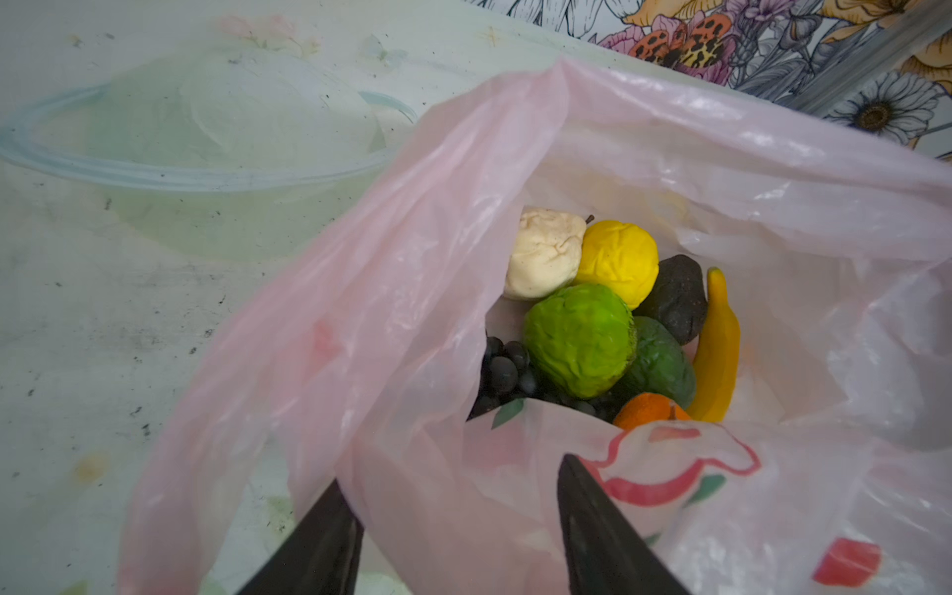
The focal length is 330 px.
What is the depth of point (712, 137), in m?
0.120
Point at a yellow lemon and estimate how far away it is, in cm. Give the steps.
Position in the image: (615, 263)
Edge pixels: (582, 243), (656, 278)
Apparent size = √((656 - 582)² + (278 - 243)²) = 82 px
Physical size ≈ 4.3 cm
Distance from the camera = focal length × physical size / apparent size = 330 × 4.3 / 82 = 17.3 cm
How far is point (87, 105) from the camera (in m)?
0.230
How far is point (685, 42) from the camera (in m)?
0.498
